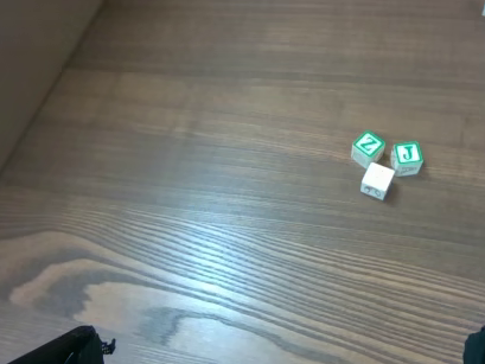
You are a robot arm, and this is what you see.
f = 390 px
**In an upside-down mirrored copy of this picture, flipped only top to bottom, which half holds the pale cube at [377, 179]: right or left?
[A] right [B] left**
A

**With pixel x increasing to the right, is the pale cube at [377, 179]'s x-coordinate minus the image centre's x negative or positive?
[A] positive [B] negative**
A

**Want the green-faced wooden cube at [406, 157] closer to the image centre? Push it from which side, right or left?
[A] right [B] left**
A

